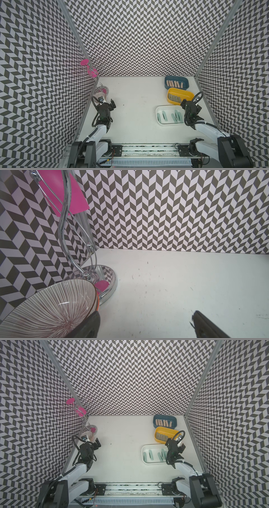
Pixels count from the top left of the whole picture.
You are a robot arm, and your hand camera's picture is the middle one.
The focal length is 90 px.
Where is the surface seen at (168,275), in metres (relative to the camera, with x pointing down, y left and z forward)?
(0.052, -0.098, 0.358)

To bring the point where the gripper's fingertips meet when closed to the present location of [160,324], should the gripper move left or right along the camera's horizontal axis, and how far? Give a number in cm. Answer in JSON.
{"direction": "right", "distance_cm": 4.1}

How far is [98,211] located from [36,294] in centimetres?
41.9

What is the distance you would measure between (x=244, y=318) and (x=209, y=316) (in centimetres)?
8.8

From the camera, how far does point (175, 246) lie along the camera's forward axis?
53.7cm

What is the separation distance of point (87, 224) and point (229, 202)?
2.197ft

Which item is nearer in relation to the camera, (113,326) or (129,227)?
(113,326)

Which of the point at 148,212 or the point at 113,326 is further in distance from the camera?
the point at 148,212

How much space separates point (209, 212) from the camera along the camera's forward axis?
1.417ft

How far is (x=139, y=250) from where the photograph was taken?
481mm

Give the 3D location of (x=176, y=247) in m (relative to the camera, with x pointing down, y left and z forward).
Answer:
(-0.067, -0.193, 0.543)

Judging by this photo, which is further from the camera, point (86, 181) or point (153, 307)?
point (86, 181)

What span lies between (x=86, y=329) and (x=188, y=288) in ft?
1.014

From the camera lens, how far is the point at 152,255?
1.512 feet

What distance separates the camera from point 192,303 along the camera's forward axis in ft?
0.890

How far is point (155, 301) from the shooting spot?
0.276 metres

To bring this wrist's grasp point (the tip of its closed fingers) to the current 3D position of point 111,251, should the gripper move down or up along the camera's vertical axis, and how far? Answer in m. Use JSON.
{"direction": "up", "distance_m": 0.091}

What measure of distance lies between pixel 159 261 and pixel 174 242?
17.8 cm

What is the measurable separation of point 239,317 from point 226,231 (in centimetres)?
38.9

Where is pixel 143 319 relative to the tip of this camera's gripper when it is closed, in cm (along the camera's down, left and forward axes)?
(9.1, 0.0, 14.8)

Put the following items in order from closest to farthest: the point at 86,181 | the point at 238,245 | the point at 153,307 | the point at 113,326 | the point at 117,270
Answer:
the point at 113,326, the point at 153,307, the point at 117,270, the point at 86,181, the point at 238,245

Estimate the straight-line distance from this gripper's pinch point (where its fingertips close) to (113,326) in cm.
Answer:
18.6

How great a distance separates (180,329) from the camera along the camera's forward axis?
0.743 feet

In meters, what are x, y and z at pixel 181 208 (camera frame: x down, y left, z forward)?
(-0.227, -0.183, 0.436)

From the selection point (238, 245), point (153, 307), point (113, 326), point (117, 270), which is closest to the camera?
point (113, 326)

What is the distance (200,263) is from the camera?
0.414m

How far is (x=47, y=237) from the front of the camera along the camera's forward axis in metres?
0.339
